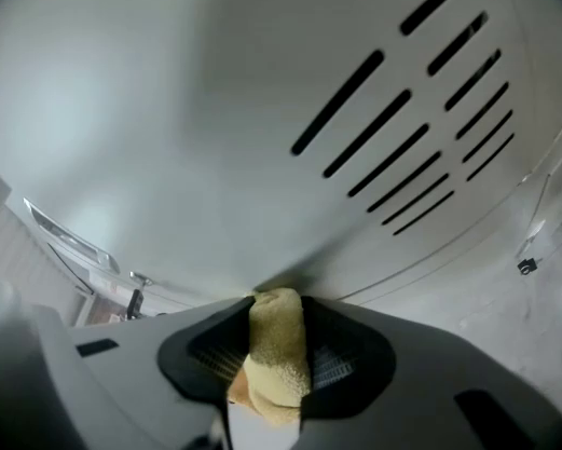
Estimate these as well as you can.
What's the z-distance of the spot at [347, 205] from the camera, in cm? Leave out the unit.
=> 5.2
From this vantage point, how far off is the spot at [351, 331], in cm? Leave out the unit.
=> 6.3
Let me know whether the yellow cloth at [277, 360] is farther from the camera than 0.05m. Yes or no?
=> Yes
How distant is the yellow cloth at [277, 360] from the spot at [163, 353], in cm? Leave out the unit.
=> 6.8
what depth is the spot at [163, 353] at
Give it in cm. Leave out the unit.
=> 4.2
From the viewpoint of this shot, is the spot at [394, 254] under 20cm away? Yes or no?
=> Yes
